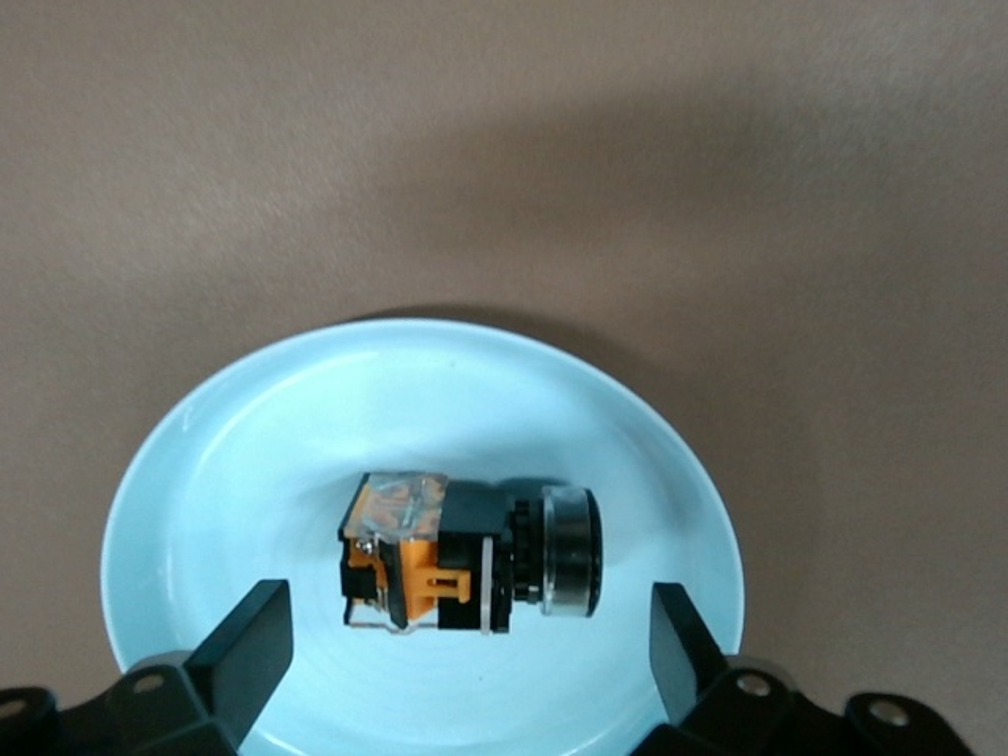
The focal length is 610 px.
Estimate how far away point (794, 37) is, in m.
0.146
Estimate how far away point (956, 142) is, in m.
0.153
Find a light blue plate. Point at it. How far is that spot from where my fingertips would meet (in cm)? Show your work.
Where the fingertips would meet: pixel (470, 615), depth ≈ 16.4 cm
Light blue plate: pixel (237, 492), depth ≈ 17.8 cm
Ahead = object depth − fingertip depth = 17.8 − 16.4 = 1.4 cm
Right of the fingertips ≈ -7.0 cm
Down from the fingertips ≈ -3.1 cm
Straight-line distance = √(ahead² + right² + down²) = √(1.4² + (-7.0)² + (-3.1)²) = 7.8 cm
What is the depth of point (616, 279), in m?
0.164
